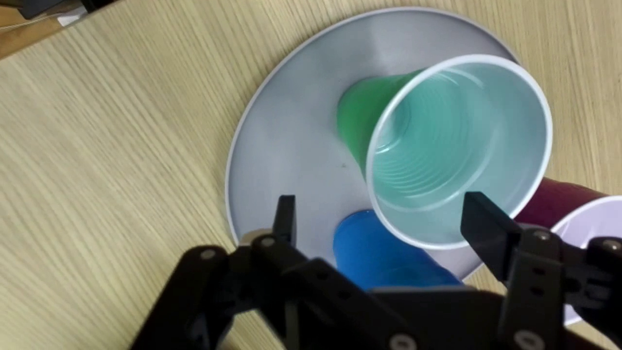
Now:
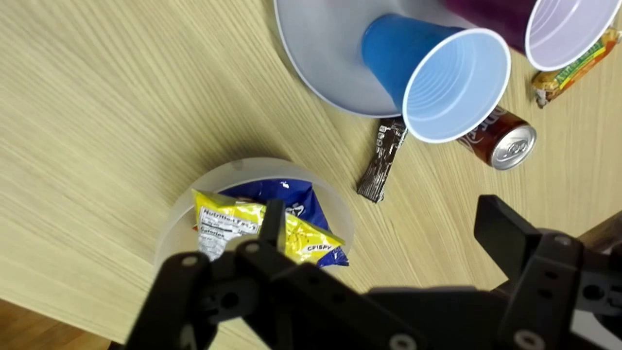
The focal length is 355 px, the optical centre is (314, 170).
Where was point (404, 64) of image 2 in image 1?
hidden
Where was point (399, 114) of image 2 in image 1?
hidden
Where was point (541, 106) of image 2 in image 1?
hidden
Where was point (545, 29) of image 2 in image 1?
hidden
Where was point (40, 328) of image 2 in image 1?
out of view
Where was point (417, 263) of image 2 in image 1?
out of view
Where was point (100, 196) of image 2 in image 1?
out of view
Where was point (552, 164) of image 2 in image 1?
out of view
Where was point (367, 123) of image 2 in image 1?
hidden
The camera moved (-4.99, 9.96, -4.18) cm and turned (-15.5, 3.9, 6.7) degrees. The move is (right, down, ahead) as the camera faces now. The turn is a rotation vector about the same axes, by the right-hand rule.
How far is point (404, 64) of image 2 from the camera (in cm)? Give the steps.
Match in image 1: hidden, so can't triangulate
Depth by eye ≈ 26.7 cm
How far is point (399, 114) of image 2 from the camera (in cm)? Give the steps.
Match in image 1: hidden, so can't triangulate
Depth by eye ≈ 40.1 cm
